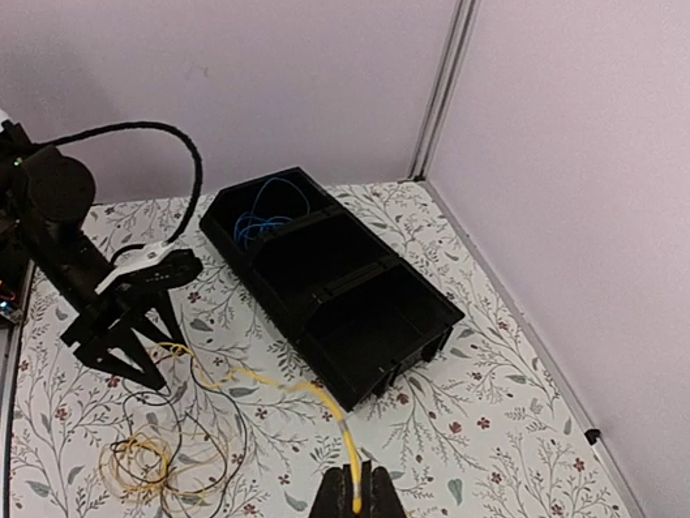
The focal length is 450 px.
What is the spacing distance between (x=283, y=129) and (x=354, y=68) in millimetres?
169

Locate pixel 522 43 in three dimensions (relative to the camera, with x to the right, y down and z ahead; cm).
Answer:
(27.3, -33.2, 59.5)

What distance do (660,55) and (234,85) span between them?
631 millimetres

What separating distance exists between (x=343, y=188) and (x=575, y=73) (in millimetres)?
460

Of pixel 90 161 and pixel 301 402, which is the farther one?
pixel 90 161

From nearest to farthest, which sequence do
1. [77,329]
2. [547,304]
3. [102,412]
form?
[77,329] < [102,412] < [547,304]

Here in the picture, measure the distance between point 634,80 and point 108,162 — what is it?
0.822m

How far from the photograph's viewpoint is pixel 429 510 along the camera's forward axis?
421mm

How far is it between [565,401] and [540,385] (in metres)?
0.044

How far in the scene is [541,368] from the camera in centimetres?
58.4

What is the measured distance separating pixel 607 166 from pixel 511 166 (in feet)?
0.630

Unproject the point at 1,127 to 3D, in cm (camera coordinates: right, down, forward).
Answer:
(-32.4, -12.3, 32.0)

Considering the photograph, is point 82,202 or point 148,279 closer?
point 82,202

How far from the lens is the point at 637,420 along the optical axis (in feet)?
1.519

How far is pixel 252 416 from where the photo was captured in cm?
47.3

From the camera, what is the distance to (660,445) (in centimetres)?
42.4

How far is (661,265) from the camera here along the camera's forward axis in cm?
42.8

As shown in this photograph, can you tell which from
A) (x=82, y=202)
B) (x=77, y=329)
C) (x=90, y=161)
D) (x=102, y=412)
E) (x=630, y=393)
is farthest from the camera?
(x=90, y=161)

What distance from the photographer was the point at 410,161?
0.921m

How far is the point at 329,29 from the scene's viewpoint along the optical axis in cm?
67.1

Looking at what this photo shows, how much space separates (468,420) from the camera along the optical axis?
50.9cm

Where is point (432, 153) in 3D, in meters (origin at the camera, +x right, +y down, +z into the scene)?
(0.179, -0.216, 0.883)

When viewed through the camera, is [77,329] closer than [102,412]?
Yes
